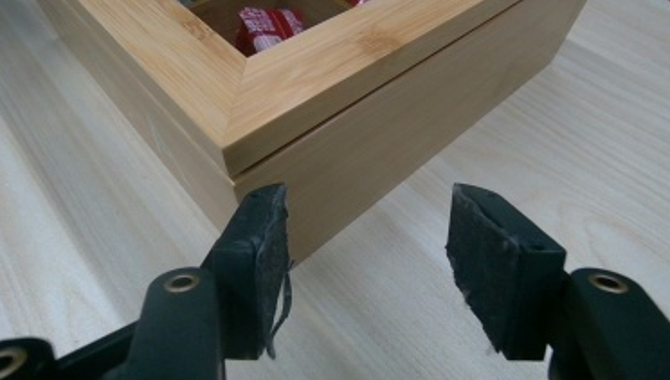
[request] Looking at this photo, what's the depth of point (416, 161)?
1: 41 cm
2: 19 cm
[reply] 2
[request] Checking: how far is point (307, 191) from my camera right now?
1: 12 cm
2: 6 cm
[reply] 1
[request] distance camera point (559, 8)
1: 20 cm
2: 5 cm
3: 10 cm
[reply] 1
